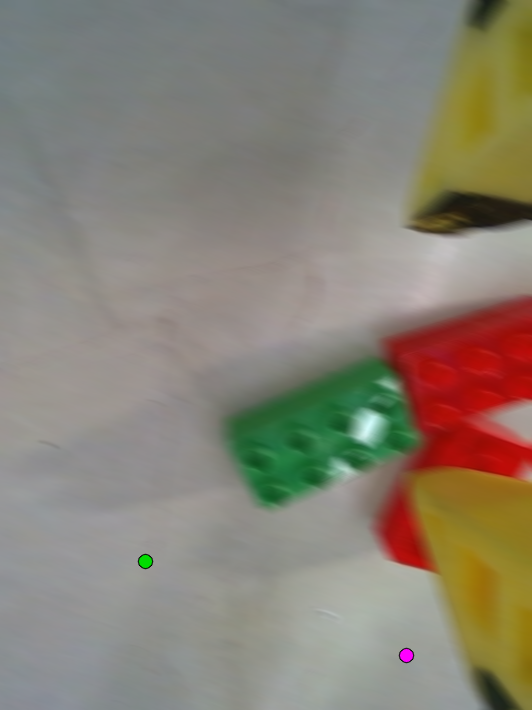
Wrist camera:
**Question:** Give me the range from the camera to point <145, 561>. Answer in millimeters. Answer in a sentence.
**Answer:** The estimated depth of point <145, 561> from the camera is 186 millimeters.

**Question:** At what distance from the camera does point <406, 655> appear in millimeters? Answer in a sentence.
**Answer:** The distance between the camera and point <406, 655> comes out to 224 millimeters.

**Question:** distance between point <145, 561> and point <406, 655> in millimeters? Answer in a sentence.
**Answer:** In the real scene, point <145, 561> and point <406, 655> are separated by 146 millimeters, point to point.

